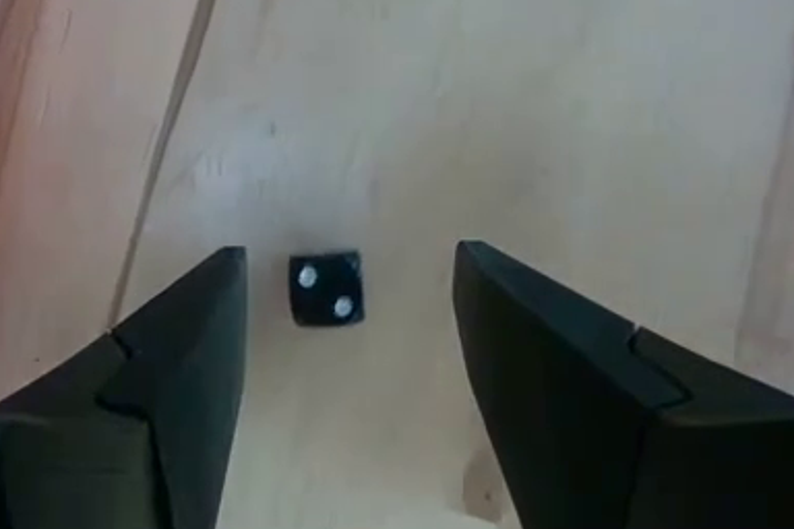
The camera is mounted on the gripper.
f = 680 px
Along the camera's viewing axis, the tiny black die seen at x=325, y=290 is 12 cm out.
